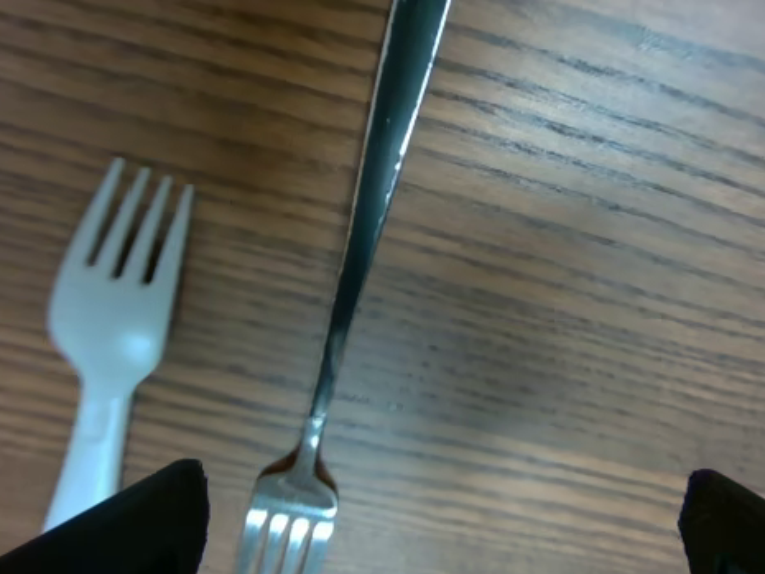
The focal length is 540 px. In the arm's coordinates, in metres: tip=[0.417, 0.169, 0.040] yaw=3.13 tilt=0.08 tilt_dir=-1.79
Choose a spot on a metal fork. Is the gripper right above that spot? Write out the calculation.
Metal fork: pixel (351, 296)
Where the gripper would land: (441, 359)
Offset right in the image ≈ -0.022 m
Offset up in the image ≈ 0.018 m
Image right, in the arm's axes = (cos(yaw), sin(yaw)) = (cos(3.13), sin(3.13)) = (-1.000, 0.012)
Image up, in the arm's axes = (-sin(yaw), cos(yaw)) = (-0.012, -1.000)
Move = offset right × image right + offset up × image up = -0.022 × (-1.000, 0.012) + 0.018 × (-0.012, -1.000) = (0.022, -0.018) m
Target = tip + move = (0.417, 0.169) + (0.022, -0.018) = (0.439, 0.151) m
Distance to move = √(0.022² + (-0.018)²) = 0.028 m
Lined up (within 0.02 m)? 0.028 ≥ 0.02, so no
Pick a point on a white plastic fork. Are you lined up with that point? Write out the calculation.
White plastic fork: pixel (114, 336)
Where the gripper would land: (441, 359)
Offset right in the image ≈ -0.076 m
Offset up in the image ≈ 0.011 m
Image right, in the arm's axes = (cos(yaw), sin(yaw)) = (cos(3.13), sin(3.13)) = (-1.000, 0.012)
Image up, in the arm's axes = (-sin(yaw), cos(yaw)) = (-0.012, -1.000)
Move = offset right × image right + offset up × image up = -0.076 × (-1.000, 0.012) + 0.011 × (-0.012, -1.000) = (0.076, -0.012) m
Target = tip + move = (0.417, 0.169) + (0.076, -0.012) = (0.493, 0.157) m
Distance to move = √(0.076² + (-0.012)²) = 0.077 m
Lined up (within 0.02 m)? 0.077 ≥ 0.02, so no
